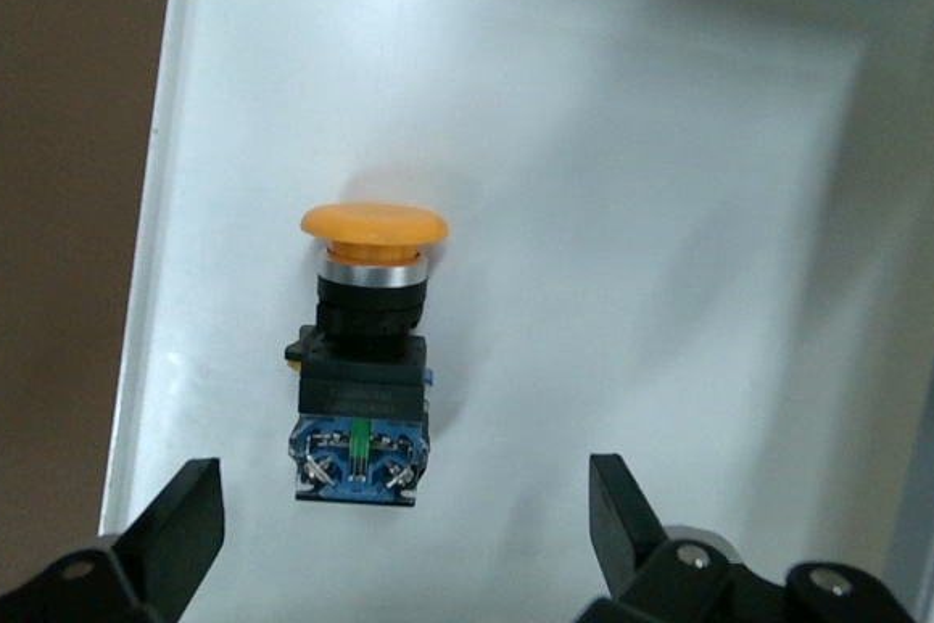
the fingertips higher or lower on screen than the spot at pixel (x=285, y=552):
higher
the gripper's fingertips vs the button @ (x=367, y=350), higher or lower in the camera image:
lower
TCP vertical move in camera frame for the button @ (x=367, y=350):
up
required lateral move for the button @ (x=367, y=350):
left
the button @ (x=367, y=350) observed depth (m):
0.188
